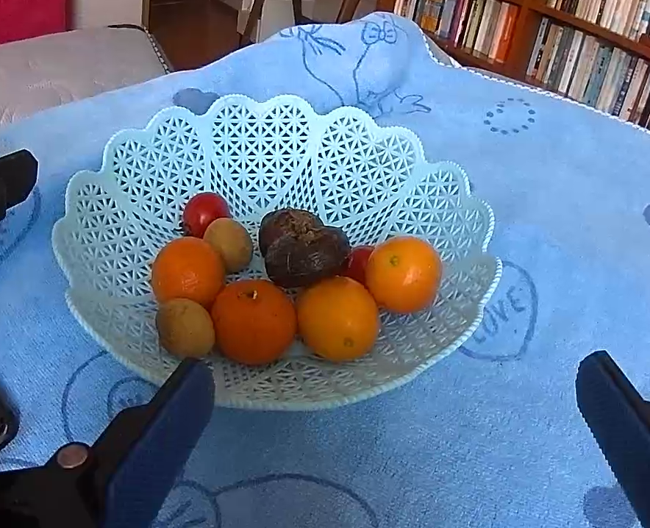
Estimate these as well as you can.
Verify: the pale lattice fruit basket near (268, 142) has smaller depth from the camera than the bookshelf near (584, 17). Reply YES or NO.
YES

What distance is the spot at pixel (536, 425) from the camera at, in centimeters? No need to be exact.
19 centimeters

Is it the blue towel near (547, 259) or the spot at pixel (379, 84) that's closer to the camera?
the blue towel near (547, 259)

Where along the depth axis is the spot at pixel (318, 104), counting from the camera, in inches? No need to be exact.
13 inches

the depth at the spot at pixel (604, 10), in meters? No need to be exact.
0.99 meters

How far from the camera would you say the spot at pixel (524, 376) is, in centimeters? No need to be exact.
21 centimeters

